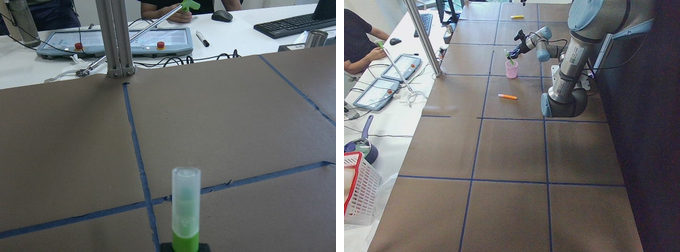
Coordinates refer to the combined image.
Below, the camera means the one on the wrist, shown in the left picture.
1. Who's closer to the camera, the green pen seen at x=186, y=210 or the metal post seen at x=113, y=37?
The green pen.
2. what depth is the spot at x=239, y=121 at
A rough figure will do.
Around 50cm.
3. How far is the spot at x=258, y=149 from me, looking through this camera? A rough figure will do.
Around 44cm.
